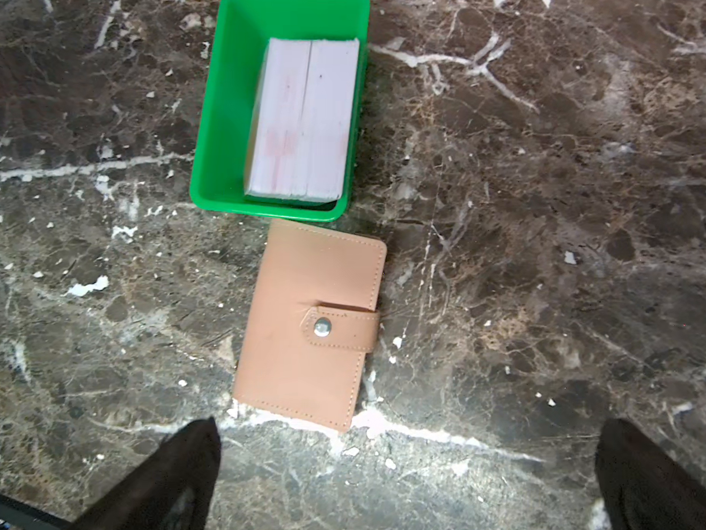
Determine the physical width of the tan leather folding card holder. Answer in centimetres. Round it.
approximately 8 centimetres
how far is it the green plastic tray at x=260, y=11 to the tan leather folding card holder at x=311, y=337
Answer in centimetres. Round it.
approximately 19 centimetres
